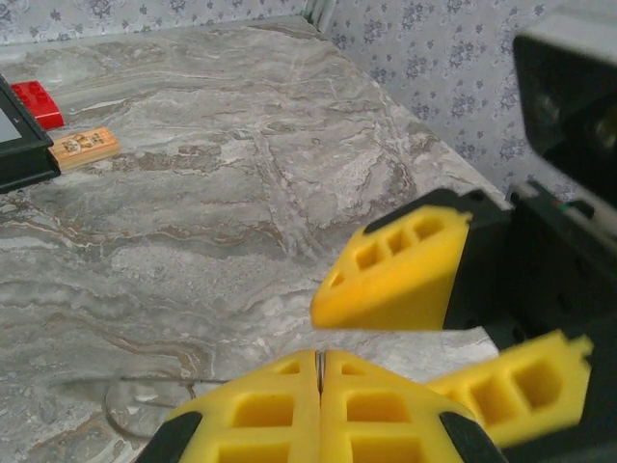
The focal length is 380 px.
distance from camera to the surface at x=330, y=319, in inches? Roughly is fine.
The surface at x=330, y=319 sits about 5in away.
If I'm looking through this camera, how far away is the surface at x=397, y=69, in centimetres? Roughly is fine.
Its depth is about 74cm.
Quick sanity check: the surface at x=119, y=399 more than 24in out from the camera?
Nope
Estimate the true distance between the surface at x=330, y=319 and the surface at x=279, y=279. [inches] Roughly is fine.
Best guess: 10in.
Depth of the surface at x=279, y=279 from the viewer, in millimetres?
It's roughly 381mm from the lens.
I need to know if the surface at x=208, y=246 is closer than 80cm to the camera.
Yep
